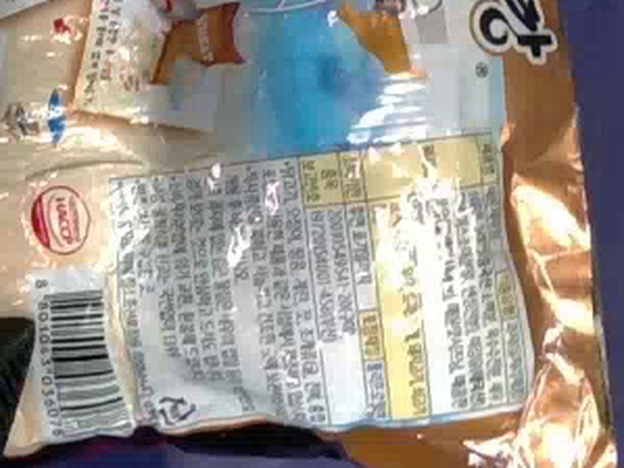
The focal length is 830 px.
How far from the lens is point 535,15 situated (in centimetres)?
14.8

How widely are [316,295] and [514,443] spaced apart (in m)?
0.045

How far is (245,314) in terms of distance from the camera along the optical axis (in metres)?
0.152

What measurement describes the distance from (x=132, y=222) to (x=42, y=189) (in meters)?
0.019

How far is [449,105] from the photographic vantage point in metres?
0.146

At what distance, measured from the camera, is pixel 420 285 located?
0.148 m

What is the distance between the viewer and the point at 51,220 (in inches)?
6.23

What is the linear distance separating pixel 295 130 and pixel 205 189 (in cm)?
2.0

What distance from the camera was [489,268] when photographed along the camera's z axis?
0.148 meters

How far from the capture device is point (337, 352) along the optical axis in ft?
0.490

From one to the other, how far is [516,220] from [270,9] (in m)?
0.060

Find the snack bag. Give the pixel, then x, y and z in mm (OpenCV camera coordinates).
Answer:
(295, 105), at (-3, -24, 150)

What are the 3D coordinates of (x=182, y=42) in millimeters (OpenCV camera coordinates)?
(-25, -37, 156)

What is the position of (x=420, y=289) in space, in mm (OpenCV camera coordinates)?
(19, 10, 148)

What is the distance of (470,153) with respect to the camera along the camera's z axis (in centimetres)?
14.7
